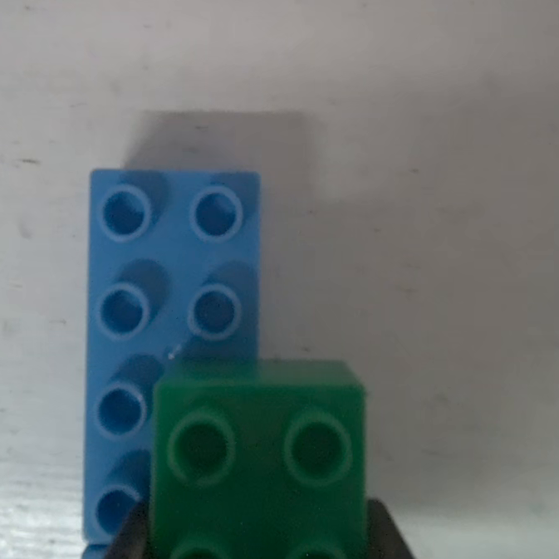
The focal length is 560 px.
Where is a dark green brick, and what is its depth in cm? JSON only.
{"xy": [258, 458], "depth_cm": 8.1}
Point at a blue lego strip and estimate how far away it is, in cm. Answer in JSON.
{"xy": [175, 229], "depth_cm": 10.3}
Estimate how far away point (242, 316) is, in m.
0.10
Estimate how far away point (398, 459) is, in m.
0.12
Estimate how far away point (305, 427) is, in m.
0.08
